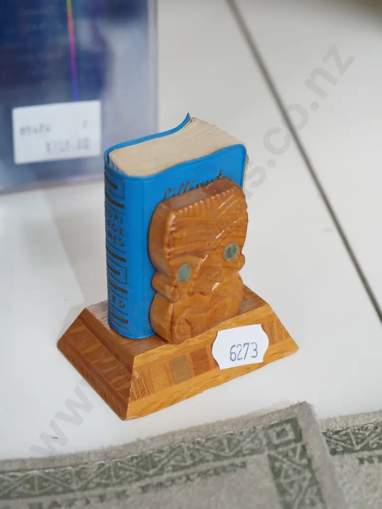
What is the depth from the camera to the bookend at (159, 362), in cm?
31.6
